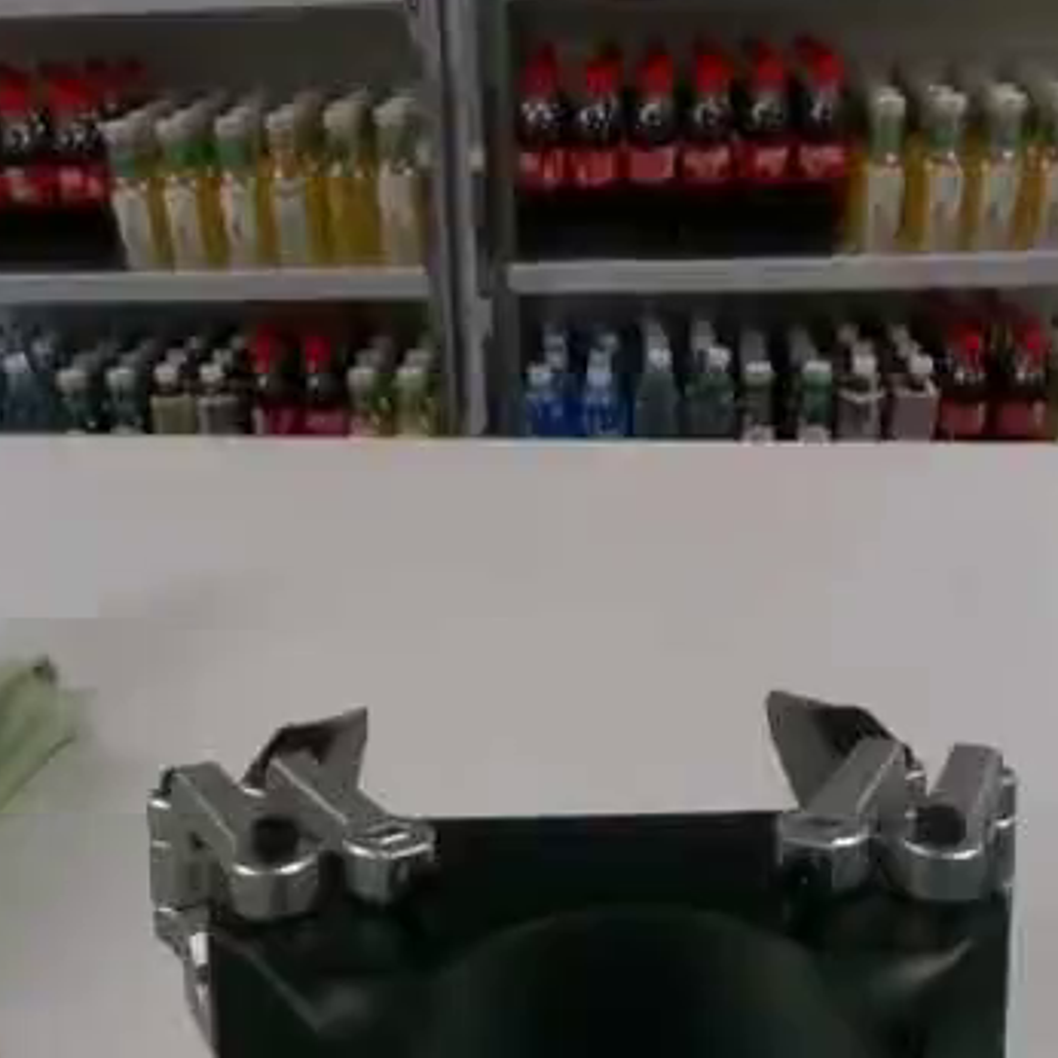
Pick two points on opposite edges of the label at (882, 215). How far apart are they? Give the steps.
Actual size ≈ 10.6 cm
Edges: (882, 166), (882, 252)
Size in the image = 252 − 166 = 86 px
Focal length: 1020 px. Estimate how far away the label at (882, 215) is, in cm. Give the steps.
Distance = focal length × actual size ÷ size in the image = 1020 × 10.6 ÷ 86 = 125.7 cm
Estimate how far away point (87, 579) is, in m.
0.538
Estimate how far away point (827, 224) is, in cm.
132.9
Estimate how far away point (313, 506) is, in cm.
60.5
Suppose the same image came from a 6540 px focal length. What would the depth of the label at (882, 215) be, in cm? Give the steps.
Distance = focal length × actual size ÷ size in the image = 6540 × 10.6 ÷ 86 = 806.1 cm
